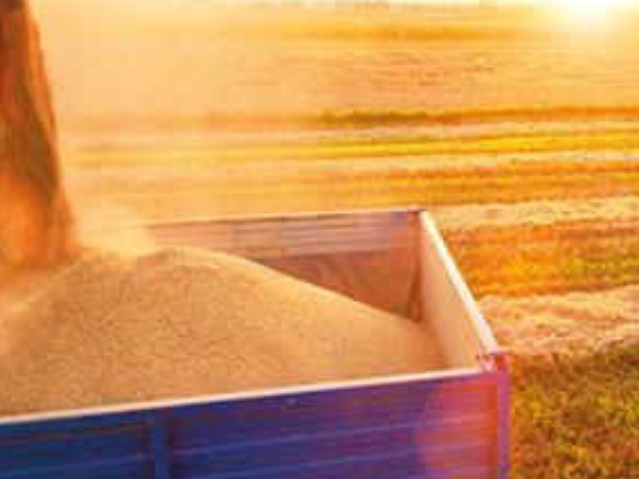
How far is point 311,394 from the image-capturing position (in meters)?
3.63

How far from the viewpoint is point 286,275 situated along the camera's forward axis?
20.5 ft

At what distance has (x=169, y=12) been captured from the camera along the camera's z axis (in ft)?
207

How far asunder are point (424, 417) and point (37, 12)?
333 cm

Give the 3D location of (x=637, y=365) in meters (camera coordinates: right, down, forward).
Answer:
(2.75, 1.11, 7.63)

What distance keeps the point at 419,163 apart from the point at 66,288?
40.1ft

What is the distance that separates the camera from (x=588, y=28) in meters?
73.8

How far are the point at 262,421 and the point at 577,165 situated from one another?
44.1 ft

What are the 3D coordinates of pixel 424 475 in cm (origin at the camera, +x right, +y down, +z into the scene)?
(43, 96, 376)

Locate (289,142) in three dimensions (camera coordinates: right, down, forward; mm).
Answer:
(-574, -2086, 20225)

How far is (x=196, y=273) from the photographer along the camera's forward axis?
5.33m

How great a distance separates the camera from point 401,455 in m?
3.73

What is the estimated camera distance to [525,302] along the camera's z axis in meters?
9.27

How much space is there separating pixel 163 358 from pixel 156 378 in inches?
6.1

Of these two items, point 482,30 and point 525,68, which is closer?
point 525,68

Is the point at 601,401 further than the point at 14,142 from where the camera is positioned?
Yes

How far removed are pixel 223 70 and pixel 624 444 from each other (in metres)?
35.1

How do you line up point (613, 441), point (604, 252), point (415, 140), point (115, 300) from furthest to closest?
point (415, 140) > point (604, 252) > point (613, 441) > point (115, 300)

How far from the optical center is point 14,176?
571 centimetres

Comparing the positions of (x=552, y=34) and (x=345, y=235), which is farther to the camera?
(x=552, y=34)

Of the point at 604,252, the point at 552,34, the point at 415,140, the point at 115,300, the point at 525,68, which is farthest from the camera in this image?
the point at 552,34

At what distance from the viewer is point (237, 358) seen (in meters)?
4.78

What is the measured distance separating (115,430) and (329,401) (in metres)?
0.78
